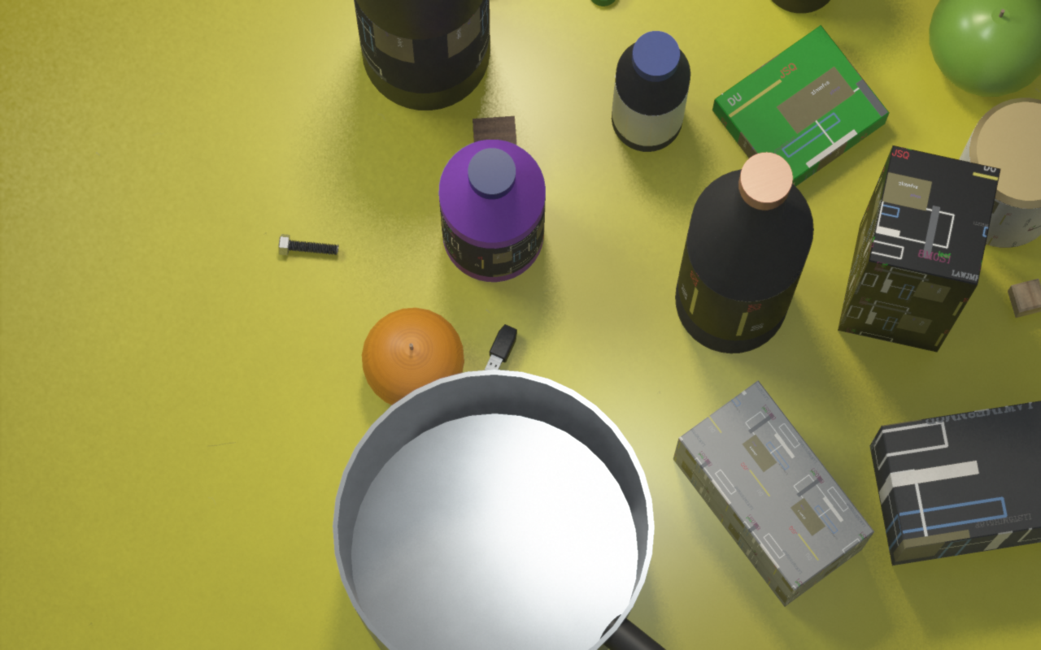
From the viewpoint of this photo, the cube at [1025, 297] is two hundred twelve centimetres away.
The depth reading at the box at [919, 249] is one hundred ninety-five centimetres.
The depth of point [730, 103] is two hundred fourteen centimetres.
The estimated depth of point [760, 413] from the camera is two hundred five centimetres.
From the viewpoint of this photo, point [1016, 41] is two hundred ten centimetres away.
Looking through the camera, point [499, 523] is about two hundred ten centimetres away.
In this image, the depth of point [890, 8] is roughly two hundred nineteen centimetres.
